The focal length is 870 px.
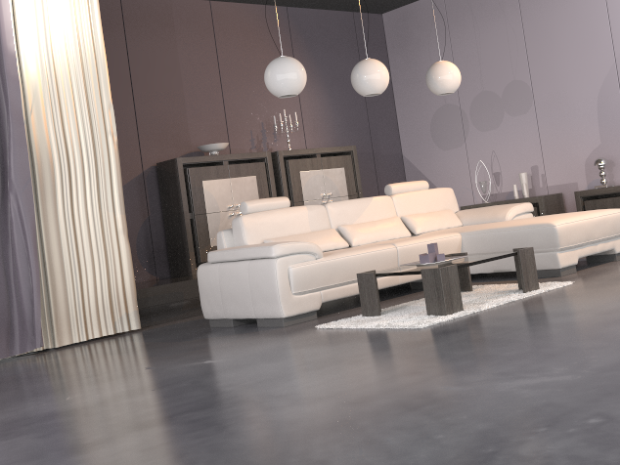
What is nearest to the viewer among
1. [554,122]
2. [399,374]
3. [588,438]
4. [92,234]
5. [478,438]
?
[588,438]

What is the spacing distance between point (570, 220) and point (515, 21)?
350 centimetres

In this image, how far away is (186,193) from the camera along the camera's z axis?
7992 mm

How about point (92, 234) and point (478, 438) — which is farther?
point (92, 234)

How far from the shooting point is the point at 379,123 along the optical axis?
1020cm

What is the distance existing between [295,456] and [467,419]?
20.8 inches

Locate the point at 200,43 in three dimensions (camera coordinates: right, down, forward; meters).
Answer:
(-1.09, -1.90, 8.68)

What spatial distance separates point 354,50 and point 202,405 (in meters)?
7.17

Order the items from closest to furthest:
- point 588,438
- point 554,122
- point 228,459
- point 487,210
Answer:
1. point 588,438
2. point 228,459
3. point 487,210
4. point 554,122

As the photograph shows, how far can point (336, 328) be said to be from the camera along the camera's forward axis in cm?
515

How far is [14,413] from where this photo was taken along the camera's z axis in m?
3.98

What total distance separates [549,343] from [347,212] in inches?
133

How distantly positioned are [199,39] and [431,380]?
6149mm

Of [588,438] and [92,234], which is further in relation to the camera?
[92,234]

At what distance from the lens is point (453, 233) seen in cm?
665

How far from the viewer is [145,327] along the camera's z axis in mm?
6940

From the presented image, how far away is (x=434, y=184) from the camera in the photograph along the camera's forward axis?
395 inches

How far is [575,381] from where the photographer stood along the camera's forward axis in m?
2.88

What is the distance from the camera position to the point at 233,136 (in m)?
8.85

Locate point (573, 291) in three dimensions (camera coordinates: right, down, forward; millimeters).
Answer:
(1592, 360, 5170)

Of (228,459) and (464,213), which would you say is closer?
(228,459)

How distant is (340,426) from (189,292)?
4568 millimetres

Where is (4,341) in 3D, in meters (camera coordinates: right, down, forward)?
(-2.04, 0.72, 6.07)
